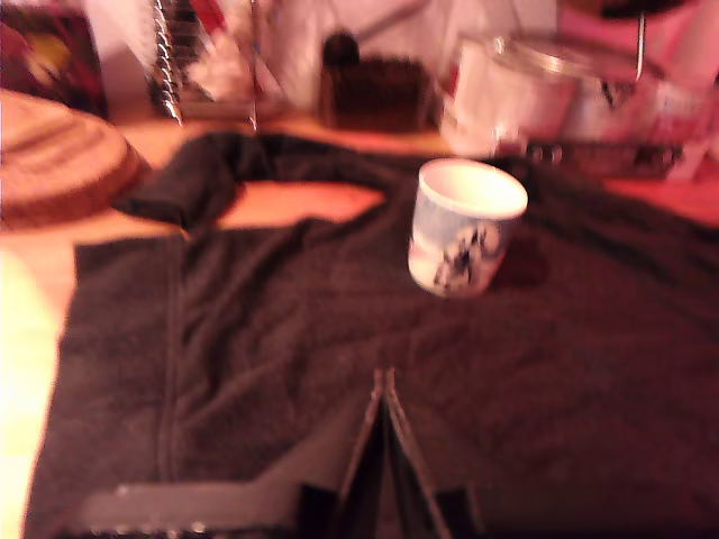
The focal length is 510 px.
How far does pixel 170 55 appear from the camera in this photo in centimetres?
56.3

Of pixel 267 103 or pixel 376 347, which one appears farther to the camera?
pixel 267 103

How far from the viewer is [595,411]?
0.326 metres

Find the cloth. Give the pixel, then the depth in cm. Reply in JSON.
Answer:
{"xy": [257, 337], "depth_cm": 33.3}

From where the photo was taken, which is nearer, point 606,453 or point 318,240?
point 606,453

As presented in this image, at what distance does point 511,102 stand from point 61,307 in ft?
1.537

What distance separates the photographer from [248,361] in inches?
12.47

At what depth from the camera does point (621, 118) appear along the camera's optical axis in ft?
1.920

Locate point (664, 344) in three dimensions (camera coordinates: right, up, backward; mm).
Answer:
(230, -54, -389)

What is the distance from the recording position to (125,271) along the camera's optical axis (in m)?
0.362

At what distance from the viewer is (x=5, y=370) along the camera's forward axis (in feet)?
0.960

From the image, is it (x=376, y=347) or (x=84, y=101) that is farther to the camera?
(x=84, y=101)

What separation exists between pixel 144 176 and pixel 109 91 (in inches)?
8.76

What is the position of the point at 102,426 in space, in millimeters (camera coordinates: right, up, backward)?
(-138, -81, -271)

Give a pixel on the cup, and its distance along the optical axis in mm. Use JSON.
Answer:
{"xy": [463, 228], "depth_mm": 364}

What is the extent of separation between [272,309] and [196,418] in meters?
0.097

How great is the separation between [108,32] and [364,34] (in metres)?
0.303

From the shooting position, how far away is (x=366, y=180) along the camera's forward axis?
526mm

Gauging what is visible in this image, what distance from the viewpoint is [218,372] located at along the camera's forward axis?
12.10 inches
